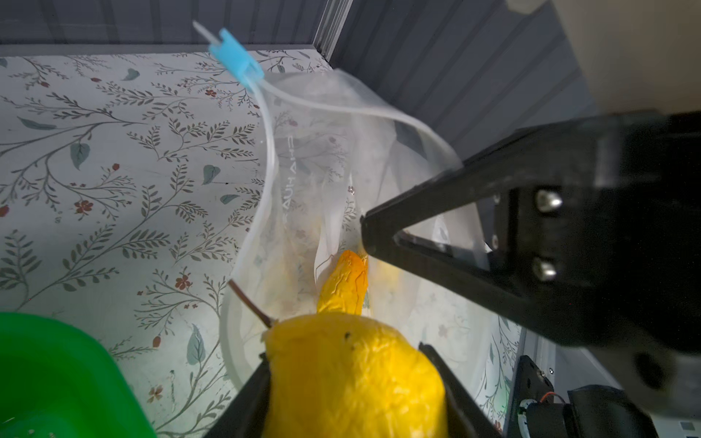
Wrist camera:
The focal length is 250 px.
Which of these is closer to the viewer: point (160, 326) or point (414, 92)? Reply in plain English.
Point (160, 326) is closer.

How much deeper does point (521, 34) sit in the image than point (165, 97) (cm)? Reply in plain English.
Looks like 8.2 cm.

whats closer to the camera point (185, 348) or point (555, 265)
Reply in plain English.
Point (555, 265), by the look of it.

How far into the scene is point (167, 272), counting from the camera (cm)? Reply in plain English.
Roughly 24.3 cm from the viewpoint.

